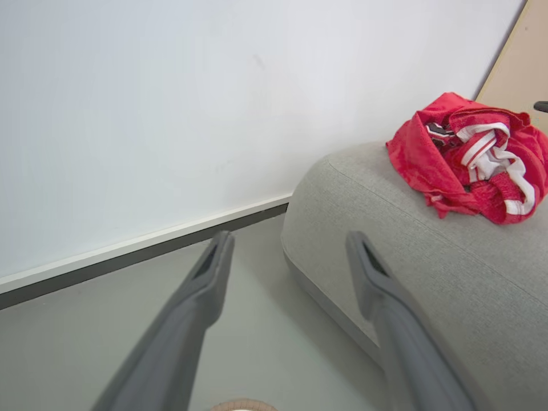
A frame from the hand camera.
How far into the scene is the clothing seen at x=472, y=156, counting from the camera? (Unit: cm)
It's 39.0 cm away.
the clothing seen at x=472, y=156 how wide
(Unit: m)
Best guess: 0.205 m.
